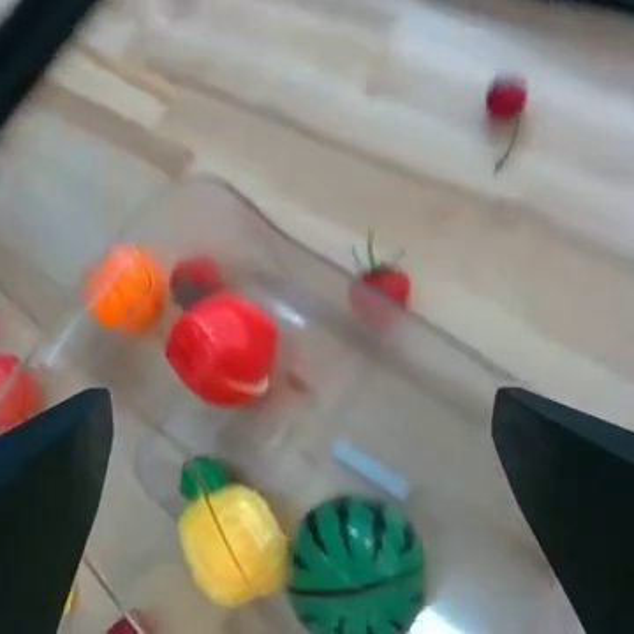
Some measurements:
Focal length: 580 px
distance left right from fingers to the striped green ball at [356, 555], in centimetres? right 2.8 centimetres
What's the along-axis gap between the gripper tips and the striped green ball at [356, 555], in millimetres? roughly 93 millimetres
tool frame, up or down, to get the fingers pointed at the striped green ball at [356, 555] down
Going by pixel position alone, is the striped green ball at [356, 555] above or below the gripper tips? below
